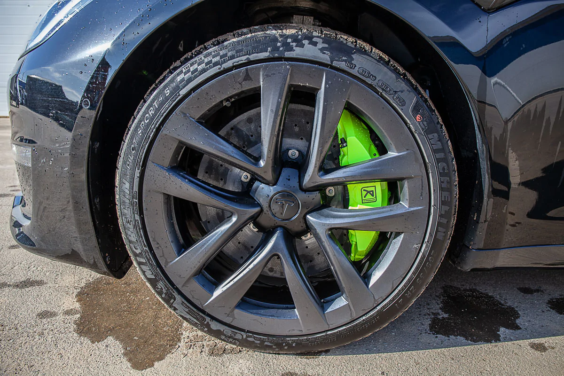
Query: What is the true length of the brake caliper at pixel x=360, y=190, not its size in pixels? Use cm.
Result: Best guess, 32.0 cm.
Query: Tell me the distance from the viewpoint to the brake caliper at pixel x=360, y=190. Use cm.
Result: Roughly 98.0 cm from the viewpoint.
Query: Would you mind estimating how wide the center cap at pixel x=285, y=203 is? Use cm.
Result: Something like 15.2 cm.
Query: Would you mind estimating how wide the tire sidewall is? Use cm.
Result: Best guess: 69.5 cm.
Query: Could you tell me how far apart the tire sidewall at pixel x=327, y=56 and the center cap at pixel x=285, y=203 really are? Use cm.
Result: Roughly 31.6 cm.
